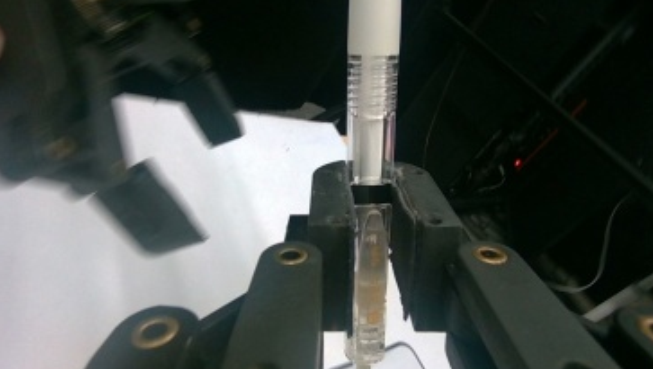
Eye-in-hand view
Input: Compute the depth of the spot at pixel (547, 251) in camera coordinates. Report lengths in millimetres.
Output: 1636mm.
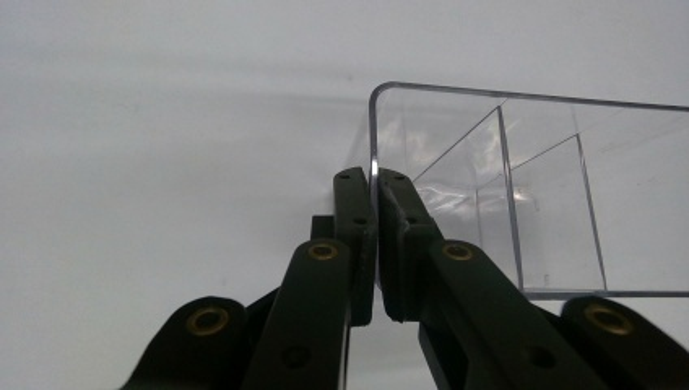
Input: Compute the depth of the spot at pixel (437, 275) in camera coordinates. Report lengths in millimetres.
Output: 70mm.
